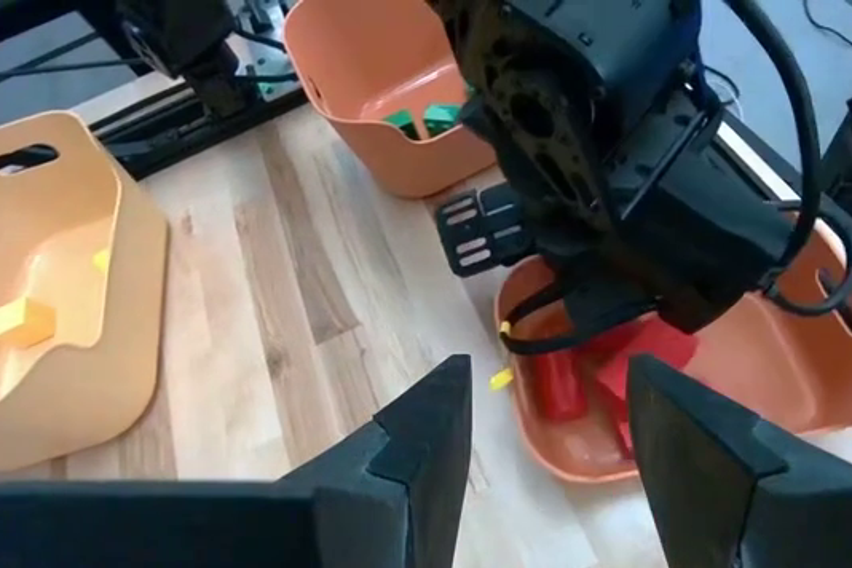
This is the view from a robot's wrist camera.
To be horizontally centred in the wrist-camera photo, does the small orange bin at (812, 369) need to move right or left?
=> left
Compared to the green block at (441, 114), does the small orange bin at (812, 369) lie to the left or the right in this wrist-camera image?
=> right
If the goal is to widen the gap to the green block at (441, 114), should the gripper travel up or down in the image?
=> down
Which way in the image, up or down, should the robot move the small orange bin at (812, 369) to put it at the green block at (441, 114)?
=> up
